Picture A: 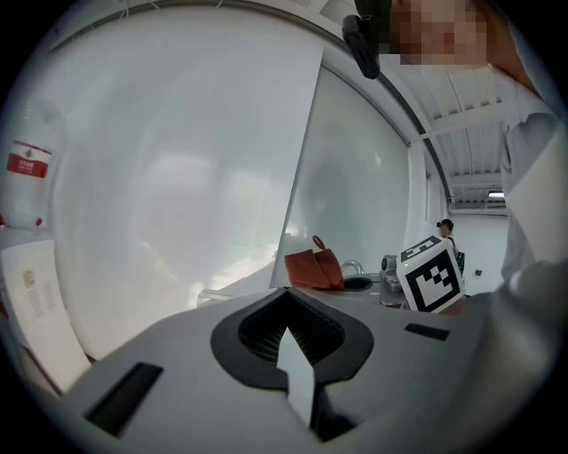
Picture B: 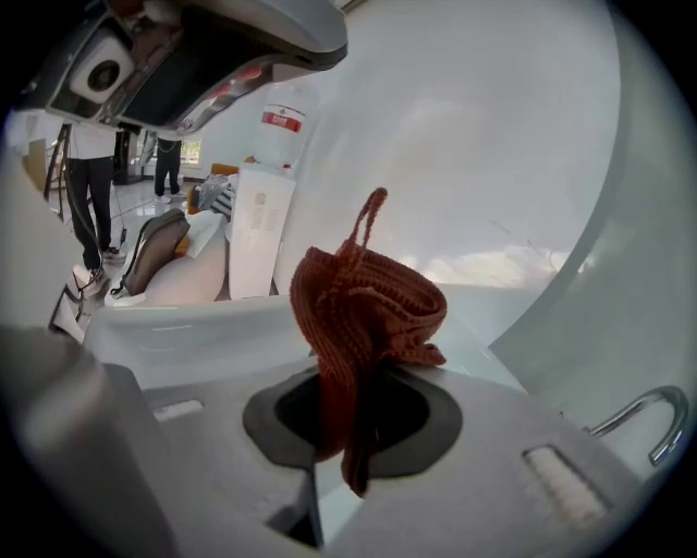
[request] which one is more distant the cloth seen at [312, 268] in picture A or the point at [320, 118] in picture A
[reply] point at [320, 118] in picture A
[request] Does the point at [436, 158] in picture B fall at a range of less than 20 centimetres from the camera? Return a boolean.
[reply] False
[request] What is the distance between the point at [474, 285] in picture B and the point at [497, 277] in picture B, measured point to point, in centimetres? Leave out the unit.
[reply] 4.7
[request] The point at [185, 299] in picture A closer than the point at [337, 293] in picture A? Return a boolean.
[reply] False
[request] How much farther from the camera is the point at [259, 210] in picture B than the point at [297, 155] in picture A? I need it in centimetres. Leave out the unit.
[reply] 26.0
